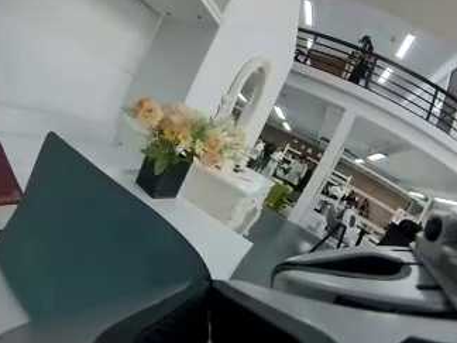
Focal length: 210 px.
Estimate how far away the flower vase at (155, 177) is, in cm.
55.9
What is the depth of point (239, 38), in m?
1.088
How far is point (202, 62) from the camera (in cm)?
58.5
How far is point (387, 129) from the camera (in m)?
3.142
